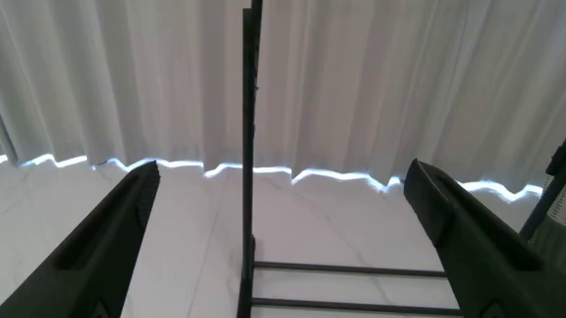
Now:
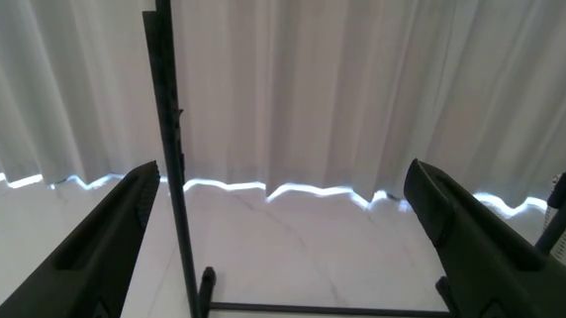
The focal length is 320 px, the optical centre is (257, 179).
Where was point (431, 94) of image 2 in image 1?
[443, 89]
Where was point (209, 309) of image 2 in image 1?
[253, 267]
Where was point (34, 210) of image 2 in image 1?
[83, 186]
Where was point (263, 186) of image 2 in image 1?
[289, 170]
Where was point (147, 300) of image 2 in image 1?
[198, 260]
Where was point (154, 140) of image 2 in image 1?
[193, 126]
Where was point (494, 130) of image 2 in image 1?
[497, 123]
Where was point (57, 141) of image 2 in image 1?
[103, 125]
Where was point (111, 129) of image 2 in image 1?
[152, 115]
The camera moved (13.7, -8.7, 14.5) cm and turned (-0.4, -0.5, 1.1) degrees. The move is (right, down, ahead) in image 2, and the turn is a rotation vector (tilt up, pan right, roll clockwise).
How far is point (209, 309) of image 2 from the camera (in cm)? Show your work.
Same point in image 1: (253, 267)
Lens distortion: small
Without the rotation = (253, 267) rotated by (0.4, 0.5, -1.1) degrees = (257, 265)
Disparity in x = 257 - 209 = 48 px
Pixels from centre = 257 - 257 = 0 px
Depth = (focal length · move right - pixels from centre · move ahead) / disparity = (320 · 13.7 - 0 · 14.5) / 48 = (4384 - 0) / 48 = 4384 / 48 = 91.3 cm
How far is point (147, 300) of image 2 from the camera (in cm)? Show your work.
Same point in image 1: (198, 260)
Lens distortion: small
Without the rotation = (198, 260) rotated by (0.4, 0.5, -1.1) degrees = (203, 259)
Disparity in x = 203 - 147 = 56 px
Pixels from centre = 203 - 257 = -54 px
Depth = (focal length · move right - pixels from centre · move ahead) / disparity = (320 · 13.7 - (-54) · 14.5) / 56 = (4384 - (-783)) / 56 = 5167 / 56 = 92.3 cm
